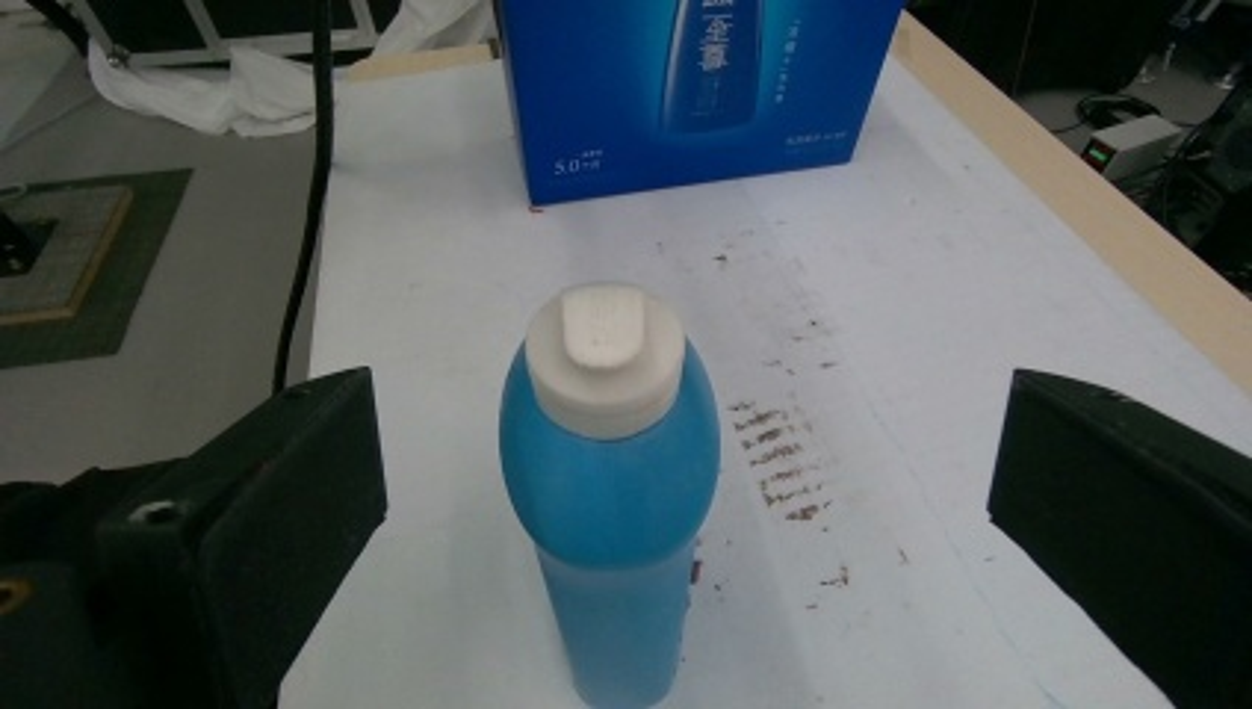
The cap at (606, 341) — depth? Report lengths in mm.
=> About 118 millimetres from the camera.
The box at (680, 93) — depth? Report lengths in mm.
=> About 410 millimetres from the camera.
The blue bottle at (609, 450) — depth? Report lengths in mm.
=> About 131 millimetres from the camera.
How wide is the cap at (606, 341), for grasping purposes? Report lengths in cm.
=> About 3.0 centimetres across.
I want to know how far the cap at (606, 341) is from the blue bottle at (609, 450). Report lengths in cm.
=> Best guess: 2.6 centimetres.
